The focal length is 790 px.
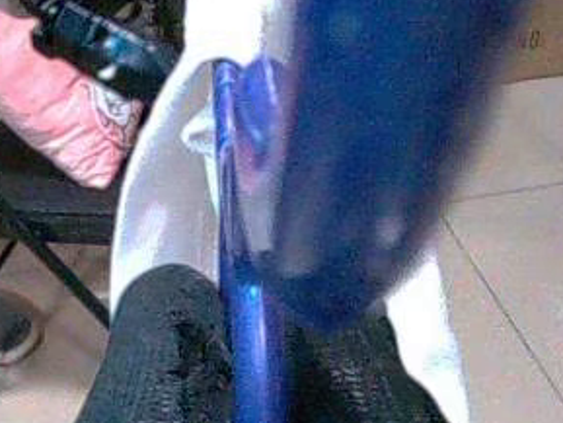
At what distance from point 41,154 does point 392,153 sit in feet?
3.253

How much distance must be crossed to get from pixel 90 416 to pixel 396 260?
32 millimetres

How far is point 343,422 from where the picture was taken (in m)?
0.070

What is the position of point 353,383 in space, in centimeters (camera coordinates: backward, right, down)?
(-7.4, 0.7, 1.6)

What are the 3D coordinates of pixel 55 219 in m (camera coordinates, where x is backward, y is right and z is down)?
(-0.932, -0.275, 0.010)

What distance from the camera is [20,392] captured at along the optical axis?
1163mm

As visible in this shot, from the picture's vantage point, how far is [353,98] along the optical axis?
0.217ft

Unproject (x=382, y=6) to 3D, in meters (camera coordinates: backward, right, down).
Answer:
(-0.064, 0.008, -0.016)

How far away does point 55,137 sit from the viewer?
93.0cm

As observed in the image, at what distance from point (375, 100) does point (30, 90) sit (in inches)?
35.43

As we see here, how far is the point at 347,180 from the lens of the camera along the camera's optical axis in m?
0.069

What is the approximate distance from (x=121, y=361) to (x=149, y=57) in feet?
0.736

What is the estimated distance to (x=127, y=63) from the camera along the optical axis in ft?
0.934

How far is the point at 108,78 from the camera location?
28.9cm

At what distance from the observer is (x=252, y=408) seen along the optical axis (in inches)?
2.69

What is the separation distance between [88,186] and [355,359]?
92.2 cm

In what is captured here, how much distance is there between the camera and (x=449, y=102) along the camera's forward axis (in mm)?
68
